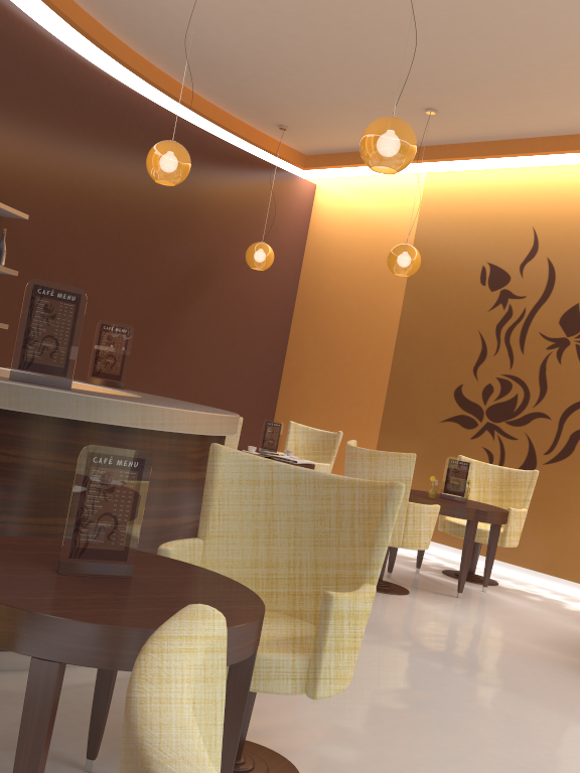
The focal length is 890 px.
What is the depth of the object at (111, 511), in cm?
232.8
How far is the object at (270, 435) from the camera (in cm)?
837.6
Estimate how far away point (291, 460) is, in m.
8.13
